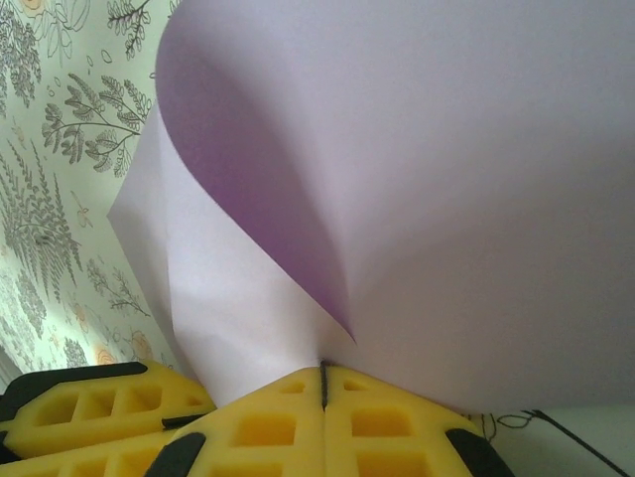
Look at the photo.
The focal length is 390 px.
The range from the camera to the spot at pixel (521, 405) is 2.5 inches.
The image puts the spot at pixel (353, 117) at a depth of 2.8 inches.
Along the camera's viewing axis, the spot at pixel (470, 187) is 2.4 inches out.
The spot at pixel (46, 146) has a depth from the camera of 7.2 inches.
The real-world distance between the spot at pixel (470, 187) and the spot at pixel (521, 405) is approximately 1.5 inches.
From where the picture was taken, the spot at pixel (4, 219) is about 10.9 inches away.
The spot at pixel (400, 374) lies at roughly 3.1 inches from the camera.
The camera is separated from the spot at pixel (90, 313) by 7.9 inches.
